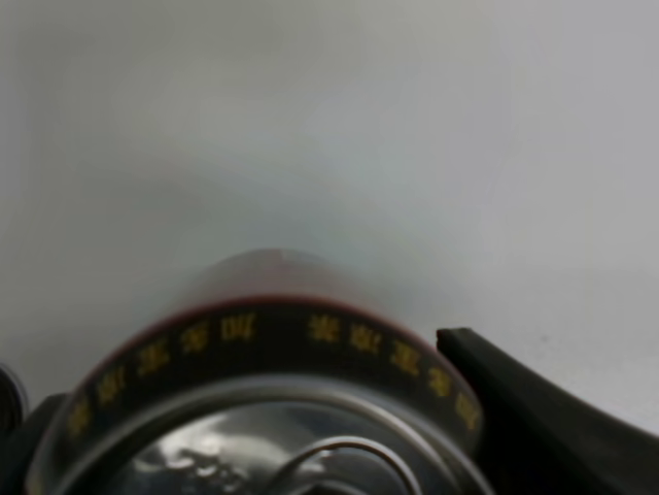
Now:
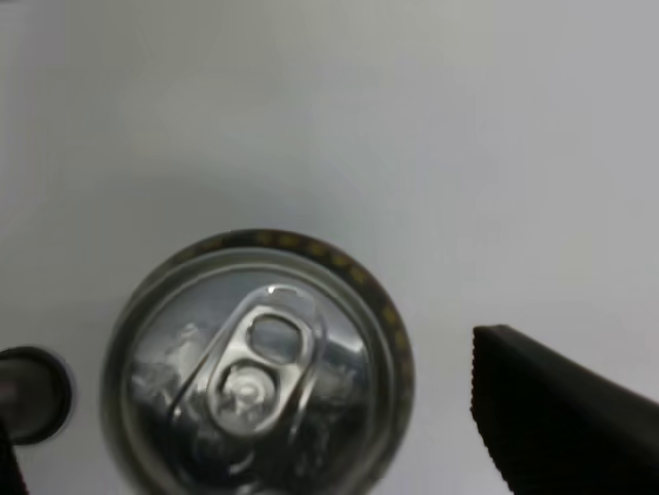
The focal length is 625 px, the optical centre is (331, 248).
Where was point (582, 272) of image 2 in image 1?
[638, 266]
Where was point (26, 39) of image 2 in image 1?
out of view
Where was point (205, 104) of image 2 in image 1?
[180, 62]
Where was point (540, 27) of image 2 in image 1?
out of view
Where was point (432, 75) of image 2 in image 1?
[456, 27]
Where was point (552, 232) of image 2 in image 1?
[602, 217]
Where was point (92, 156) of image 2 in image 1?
[41, 125]
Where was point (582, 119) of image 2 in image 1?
[636, 80]
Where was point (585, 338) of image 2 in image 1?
[641, 345]
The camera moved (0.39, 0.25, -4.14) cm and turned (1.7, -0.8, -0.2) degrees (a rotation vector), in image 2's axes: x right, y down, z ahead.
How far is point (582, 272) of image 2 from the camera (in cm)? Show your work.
In image 1: (638, 266)
Lens distortion: small
Without the rotation = (638, 266) rotated by (-1.7, 0.8, 0.2) degrees = (649, 286)
Shift in x = 649 - 582 = 67 px
Pixels from centre = 649 - 331 = 318 px
Depth = (focal length * move right - pixels from centre * move ahead) / shift = (625 * 0.39 - 318 * (-4.14)) / 67 = (243.75 - (-1316.52)) / 67 = 1560.27 / 67 = 23.3 cm
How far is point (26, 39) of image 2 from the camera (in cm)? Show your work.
In image 1: out of view, so can't triangulate
Depth ~ 24.9 cm
